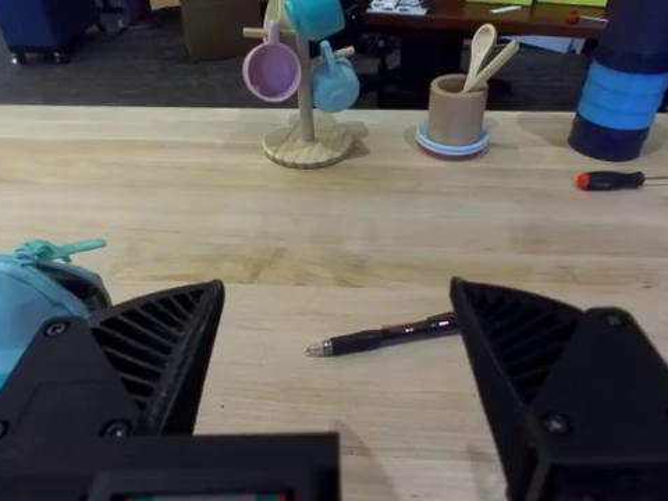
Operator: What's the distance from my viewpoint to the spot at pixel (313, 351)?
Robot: 35.1 centimeters.
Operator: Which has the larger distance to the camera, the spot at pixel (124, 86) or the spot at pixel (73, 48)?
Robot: The spot at pixel (73, 48).
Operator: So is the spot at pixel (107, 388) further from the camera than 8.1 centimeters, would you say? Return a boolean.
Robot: True
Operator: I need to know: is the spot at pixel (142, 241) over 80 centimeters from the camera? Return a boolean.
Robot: False
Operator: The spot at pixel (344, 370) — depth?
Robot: 34.3 centimeters.
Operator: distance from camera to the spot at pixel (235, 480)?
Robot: 9.2 centimeters.
